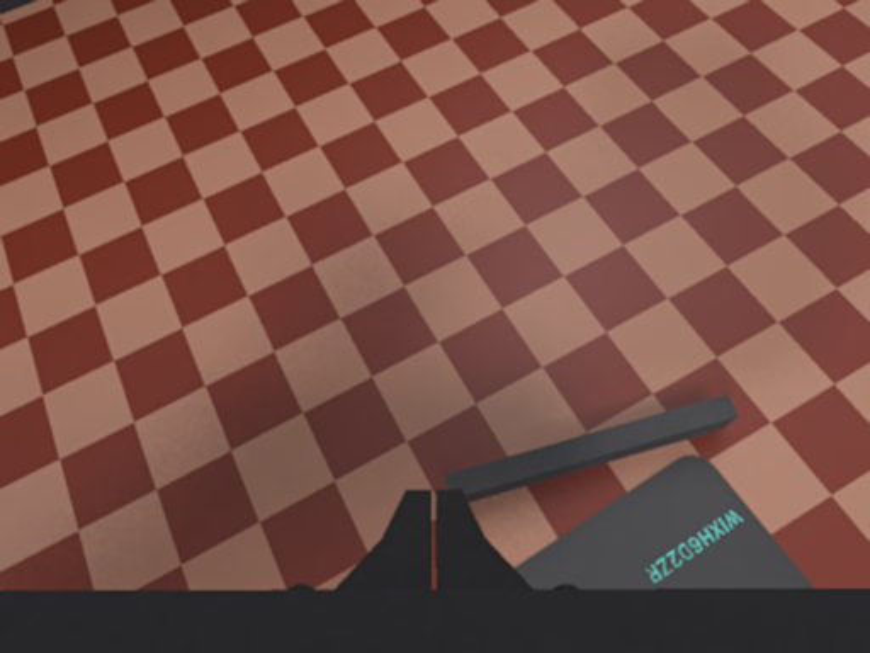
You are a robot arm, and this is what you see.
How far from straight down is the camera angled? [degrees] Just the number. 26
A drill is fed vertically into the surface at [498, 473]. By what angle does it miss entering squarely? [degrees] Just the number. 1
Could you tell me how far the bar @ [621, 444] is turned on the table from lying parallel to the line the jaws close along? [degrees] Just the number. 15
